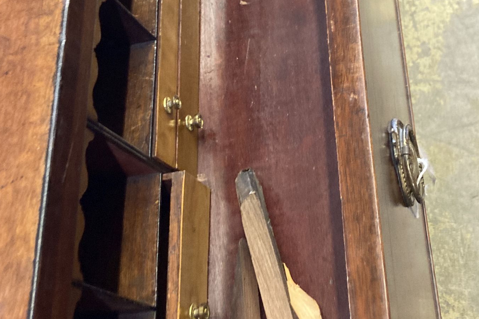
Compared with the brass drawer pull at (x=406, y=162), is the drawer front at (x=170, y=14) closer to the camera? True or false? False.
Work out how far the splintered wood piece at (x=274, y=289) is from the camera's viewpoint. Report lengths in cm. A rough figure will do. 71 cm.
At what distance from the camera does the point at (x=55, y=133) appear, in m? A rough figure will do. 0.56 m.
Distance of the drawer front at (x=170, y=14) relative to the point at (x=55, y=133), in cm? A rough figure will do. 26 cm.
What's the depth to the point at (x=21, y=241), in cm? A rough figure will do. 54 cm.
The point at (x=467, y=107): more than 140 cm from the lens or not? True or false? False.
